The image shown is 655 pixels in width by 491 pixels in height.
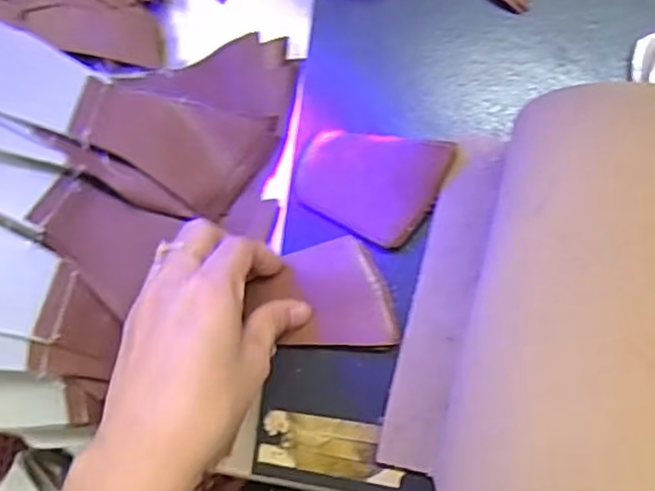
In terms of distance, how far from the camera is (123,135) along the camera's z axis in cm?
37.5

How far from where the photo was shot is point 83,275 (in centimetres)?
35.9

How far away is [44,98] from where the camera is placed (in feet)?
1.193

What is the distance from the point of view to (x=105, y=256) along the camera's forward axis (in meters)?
0.366

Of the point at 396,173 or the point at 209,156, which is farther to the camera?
the point at 209,156

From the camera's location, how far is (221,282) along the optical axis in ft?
0.987

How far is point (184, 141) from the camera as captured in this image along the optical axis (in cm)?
38.9

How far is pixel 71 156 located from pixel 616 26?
30.1 centimetres

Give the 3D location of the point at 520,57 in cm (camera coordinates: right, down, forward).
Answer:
(10.8, -10.5, 36.4)

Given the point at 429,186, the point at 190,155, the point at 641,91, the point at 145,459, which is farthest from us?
the point at 190,155

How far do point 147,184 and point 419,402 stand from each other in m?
0.190

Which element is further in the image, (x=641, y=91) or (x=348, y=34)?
(x=348, y=34)

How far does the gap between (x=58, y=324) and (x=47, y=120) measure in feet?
0.347

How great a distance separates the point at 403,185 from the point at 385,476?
16.0cm

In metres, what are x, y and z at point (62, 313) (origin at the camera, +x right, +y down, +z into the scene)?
(-0.138, 0.037, 0.359)

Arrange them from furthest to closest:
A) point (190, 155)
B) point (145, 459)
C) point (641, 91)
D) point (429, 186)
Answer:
1. point (190, 155)
2. point (429, 186)
3. point (145, 459)
4. point (641, 91)

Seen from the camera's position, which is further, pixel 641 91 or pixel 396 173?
pixel 396 173

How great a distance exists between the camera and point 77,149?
365 mm

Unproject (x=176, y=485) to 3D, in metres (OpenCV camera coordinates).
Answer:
(-0.063, 0.100, 0.276)

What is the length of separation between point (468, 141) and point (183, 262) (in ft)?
0.531

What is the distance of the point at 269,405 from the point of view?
37.5 cm

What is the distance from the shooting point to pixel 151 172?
0.377 metres

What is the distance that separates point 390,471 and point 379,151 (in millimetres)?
176
